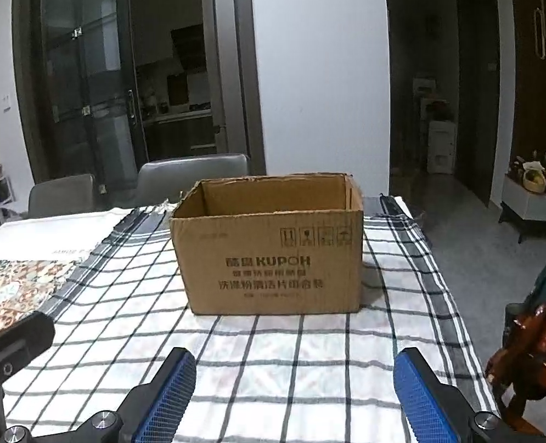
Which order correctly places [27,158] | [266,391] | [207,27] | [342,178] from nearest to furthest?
[266,391] → [342,178] → [207,27] → [27,158]

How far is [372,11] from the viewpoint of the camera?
1.249 m

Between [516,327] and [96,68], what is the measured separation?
2.139 m

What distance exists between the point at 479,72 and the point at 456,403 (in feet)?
10.945

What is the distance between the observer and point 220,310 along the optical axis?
1.477 feet

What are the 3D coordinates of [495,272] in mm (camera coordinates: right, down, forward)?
(1287, 264, 1640)

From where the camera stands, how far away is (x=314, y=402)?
1.012 feet

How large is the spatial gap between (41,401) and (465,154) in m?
3.609

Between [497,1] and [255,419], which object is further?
[497,1]

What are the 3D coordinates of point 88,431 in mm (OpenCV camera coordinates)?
(-51, 54, 68)

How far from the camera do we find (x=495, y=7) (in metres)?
1.874

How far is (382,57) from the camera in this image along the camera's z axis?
1.335 metres

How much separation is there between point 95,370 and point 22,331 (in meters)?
0.322

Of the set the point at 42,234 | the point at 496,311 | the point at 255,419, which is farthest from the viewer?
the point at 496,311

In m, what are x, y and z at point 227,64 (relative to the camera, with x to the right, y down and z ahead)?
(-0.239, -0.805, 1.594)

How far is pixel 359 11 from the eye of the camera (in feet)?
4.142

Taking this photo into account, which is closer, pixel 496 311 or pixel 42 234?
pixel 42 234

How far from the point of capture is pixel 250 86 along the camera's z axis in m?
1.489

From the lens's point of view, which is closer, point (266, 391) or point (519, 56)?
point (266, 391)

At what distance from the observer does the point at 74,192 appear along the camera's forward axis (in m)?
1.004

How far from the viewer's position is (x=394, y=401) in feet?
0.965

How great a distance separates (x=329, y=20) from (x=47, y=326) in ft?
5.080

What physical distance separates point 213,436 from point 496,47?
3031 mm
